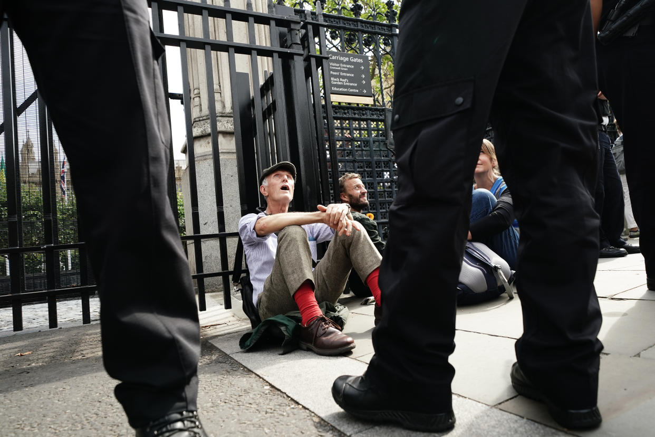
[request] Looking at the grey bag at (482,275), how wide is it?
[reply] 0.29 m
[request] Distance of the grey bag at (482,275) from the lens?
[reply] 2.70 m
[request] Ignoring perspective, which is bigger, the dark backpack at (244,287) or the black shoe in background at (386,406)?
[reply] the dark backpack
